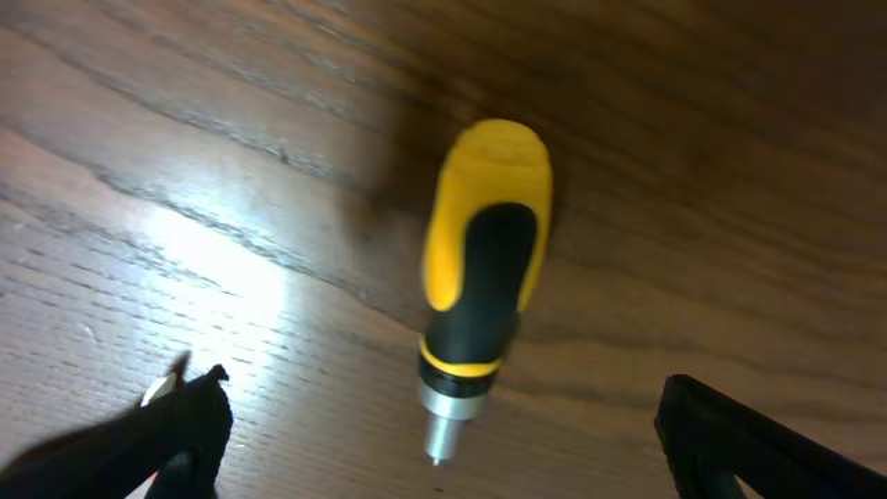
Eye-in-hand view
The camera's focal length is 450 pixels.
the screwdriver camera depth:
10.2 cm.
the screwdriver breadth:
2.6 cm.
